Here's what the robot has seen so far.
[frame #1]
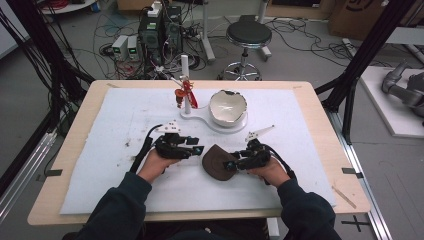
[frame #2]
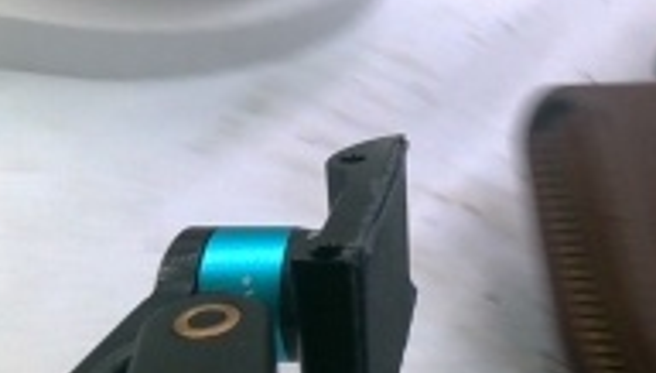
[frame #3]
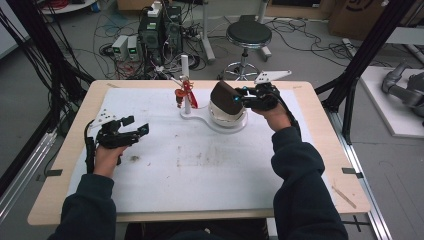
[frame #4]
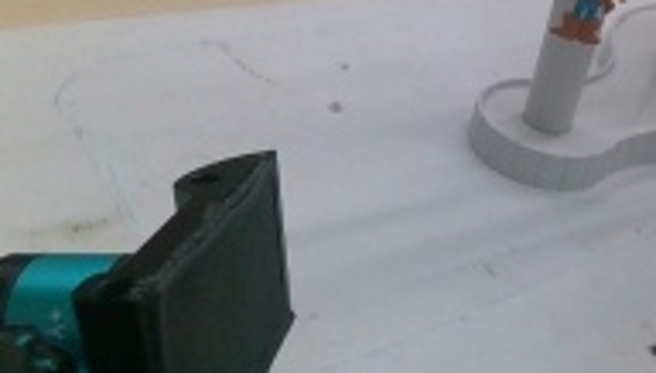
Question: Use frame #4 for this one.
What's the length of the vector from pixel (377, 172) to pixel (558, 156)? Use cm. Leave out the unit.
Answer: 6.7

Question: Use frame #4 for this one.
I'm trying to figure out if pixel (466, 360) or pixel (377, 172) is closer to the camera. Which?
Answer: pixel (466, 360)

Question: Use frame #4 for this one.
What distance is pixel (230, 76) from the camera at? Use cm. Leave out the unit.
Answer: 31.6

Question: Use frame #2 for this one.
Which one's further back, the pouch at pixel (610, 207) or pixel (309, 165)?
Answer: pixel (309, 165)

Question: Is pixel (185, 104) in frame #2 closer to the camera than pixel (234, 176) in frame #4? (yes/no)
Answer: no

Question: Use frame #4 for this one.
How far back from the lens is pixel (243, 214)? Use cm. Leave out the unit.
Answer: 9.0

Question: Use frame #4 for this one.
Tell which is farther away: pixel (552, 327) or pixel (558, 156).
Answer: pixel (558, 156)

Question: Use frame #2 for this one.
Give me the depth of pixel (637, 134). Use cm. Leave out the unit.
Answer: 14.4

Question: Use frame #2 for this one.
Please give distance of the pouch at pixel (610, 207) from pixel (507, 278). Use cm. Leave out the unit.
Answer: 4.3

